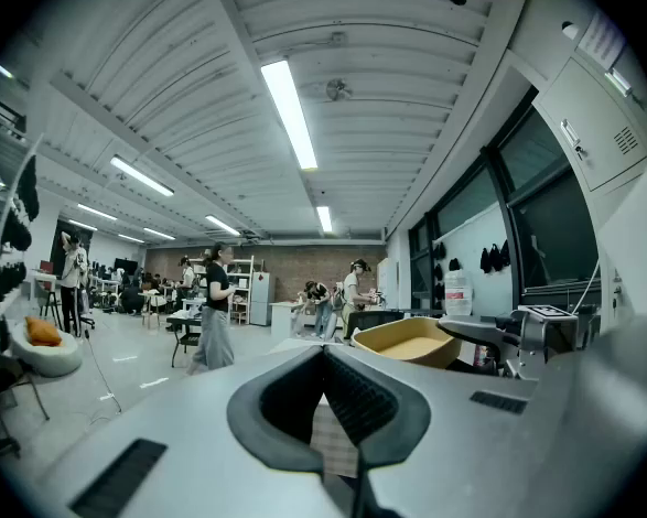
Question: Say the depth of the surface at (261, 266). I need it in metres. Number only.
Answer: 6.64

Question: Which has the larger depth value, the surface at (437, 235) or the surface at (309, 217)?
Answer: surface at (309, 217)

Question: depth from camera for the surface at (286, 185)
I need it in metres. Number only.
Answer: 3.56

